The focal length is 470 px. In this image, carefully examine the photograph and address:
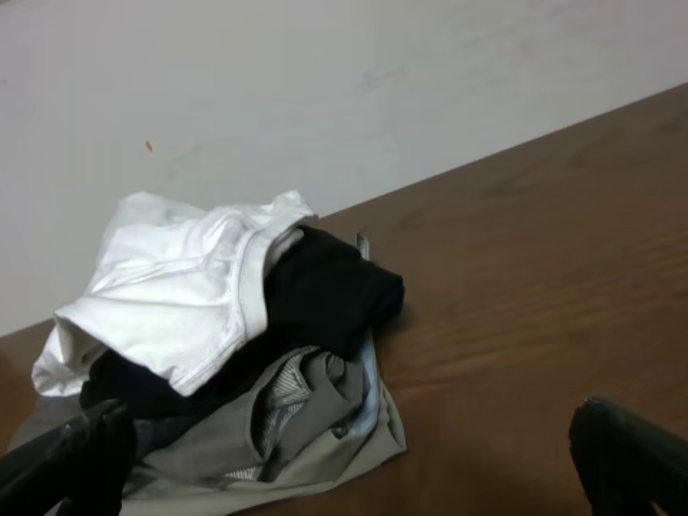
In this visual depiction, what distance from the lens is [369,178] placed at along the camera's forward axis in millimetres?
606

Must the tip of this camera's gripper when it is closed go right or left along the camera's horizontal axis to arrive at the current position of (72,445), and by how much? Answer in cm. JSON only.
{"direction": "left", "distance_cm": 4.5}

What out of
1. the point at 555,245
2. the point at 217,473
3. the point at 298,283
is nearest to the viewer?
the point at 217,473

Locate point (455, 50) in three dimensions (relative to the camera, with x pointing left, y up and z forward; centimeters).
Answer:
(-13.1, 24.4, 54.4)

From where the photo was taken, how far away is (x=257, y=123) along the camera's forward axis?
56.5cm

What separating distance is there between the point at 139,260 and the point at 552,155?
0.463 metres

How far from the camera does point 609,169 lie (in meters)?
0.472

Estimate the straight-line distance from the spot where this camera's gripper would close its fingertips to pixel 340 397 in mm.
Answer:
176

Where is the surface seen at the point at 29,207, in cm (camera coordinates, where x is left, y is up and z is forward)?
(39.7, 6.4, 59.2)

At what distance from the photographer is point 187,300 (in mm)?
286

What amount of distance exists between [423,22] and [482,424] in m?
0.447

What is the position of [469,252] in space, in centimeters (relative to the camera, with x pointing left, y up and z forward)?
(-11.8, 0.5, 43.8)

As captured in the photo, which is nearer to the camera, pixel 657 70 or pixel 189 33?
pixel 189 33

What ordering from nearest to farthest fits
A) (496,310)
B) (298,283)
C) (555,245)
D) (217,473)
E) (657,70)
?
1. (217,473)
2. (298,283)
3. (496,310)
4. (555,245)
5. (657,70)

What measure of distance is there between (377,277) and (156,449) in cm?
17.4

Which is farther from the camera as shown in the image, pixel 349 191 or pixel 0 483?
pixel 349 191

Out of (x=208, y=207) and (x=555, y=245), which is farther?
(x=208, y=207)

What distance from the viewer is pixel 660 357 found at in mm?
274

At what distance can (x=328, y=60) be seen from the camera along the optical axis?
0.540 m

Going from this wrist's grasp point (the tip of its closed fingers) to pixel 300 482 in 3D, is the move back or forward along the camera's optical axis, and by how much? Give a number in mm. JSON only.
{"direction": "forward", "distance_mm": 172}

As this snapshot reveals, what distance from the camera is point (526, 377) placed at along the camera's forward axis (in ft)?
0.978

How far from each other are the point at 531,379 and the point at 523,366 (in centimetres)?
1.2

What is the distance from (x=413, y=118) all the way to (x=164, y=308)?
0.409 meters

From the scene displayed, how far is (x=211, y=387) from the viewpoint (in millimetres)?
270

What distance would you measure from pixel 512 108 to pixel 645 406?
42.6cm

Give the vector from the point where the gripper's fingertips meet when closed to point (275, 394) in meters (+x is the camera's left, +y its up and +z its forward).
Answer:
(0.042, -0.049, 0.187)

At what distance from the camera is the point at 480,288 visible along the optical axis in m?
0.388
